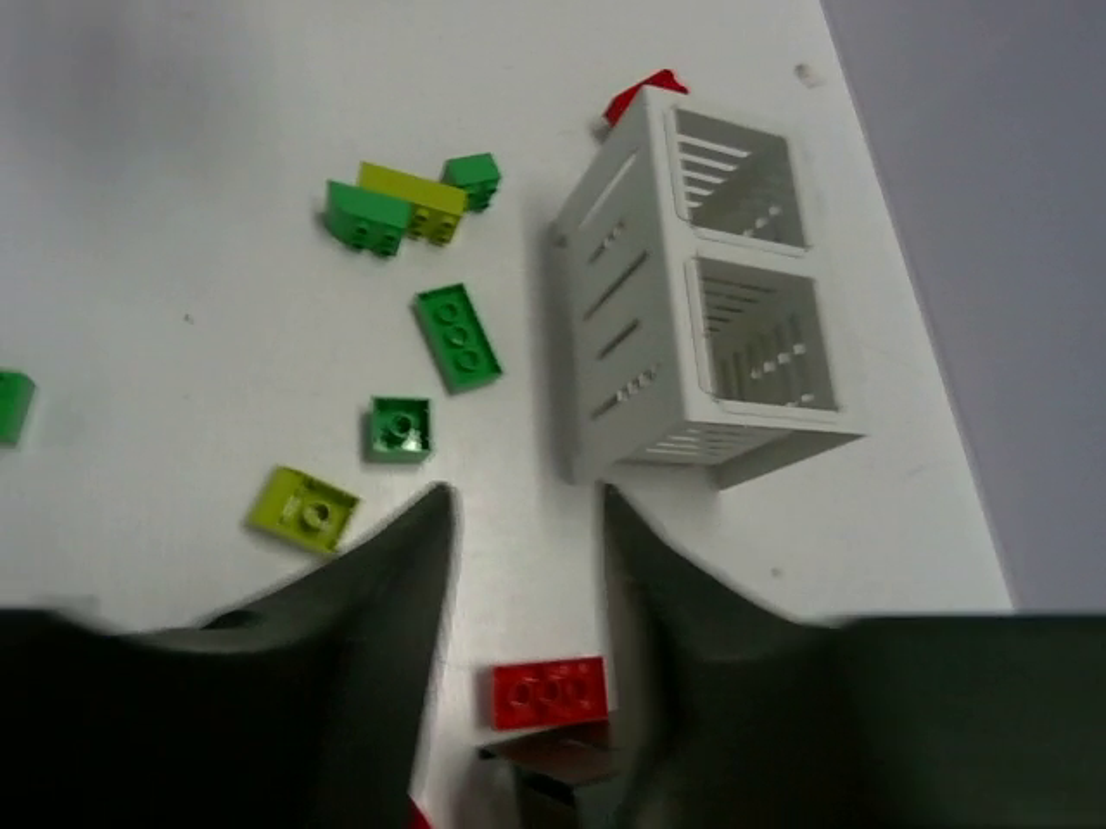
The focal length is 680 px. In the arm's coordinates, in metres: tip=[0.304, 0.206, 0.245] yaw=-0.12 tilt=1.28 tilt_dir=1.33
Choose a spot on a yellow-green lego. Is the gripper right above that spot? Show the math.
Yellow-green lego: pixel (301, 510)
Going straight down, the gripper lands at: (376, 603)
Offset right in the image ≈ -0.042 m
Offset up in the image ≈ 0.042 m
Image right, in the arm's axes = (cos(yaw), sin(yaw)) = (cos(-0.12), sin(-0.12)) = (0.993, -0.120)
Image up, in the arm's axes = (-sin(yaw), cos(yaw)) = (0.120, 0.993)
Move = offset right × image right + offset up × image up = -0.042 × (0.993, -0.120) + 0.042 × (0.120, 0.993) = (-0.037, 0.047) m
New position = tip + move = (0.304, 0.206) + (-0.037, 0.047) = (0.267, 0.253) m
Length of the move = √((-0.037)² + 0.047²) = 0.060 m
Lined up (within 0.02 m)? 0.060 ≥ 0.02, so no
